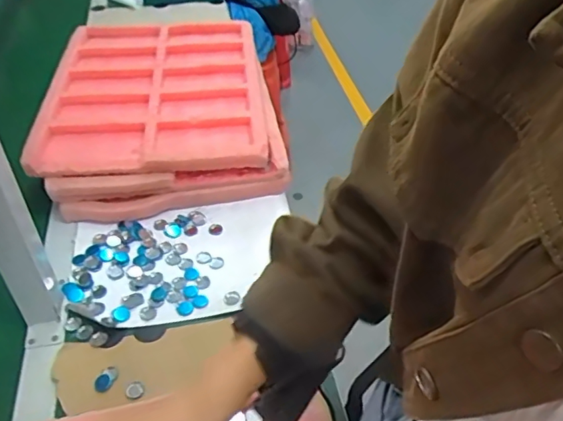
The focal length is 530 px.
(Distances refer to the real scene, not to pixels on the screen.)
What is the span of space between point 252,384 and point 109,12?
119.8 centimetres

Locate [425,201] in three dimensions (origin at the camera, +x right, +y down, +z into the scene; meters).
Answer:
(0.062, -0.004, 0.227)

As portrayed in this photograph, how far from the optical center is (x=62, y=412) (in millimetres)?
554

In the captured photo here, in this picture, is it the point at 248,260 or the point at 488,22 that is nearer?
the point at 488,22

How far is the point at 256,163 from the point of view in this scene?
2.447 ft

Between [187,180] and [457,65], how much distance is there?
57.7cm

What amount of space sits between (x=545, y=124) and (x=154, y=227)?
2.028 ft

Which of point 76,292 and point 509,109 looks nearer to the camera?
point 509,109

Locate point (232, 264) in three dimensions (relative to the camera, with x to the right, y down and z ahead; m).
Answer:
(-0.064, 0.071, 0.686)

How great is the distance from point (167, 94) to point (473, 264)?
27.98 inches

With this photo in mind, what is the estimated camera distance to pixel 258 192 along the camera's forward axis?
77.6 centimetres

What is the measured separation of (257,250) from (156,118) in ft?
0.859

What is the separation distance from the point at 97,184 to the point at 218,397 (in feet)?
1.538

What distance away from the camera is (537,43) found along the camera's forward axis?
0.161 meters

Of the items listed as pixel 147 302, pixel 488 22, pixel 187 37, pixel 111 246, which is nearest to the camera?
pixel 488 22

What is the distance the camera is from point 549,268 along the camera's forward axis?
16.9 centimetres

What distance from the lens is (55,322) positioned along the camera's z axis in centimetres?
62.0

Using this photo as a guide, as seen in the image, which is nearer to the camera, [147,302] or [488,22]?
[488,22]

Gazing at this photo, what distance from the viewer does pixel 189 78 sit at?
34.83 inches

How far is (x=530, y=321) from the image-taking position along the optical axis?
0.585 ft

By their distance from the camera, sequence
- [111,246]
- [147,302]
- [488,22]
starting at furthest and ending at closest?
[111,246] > [147,302] > [488,22]

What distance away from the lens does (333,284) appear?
341 millimetres

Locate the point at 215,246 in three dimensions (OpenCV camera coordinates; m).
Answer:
(-0.090, 0.048, 0.713)
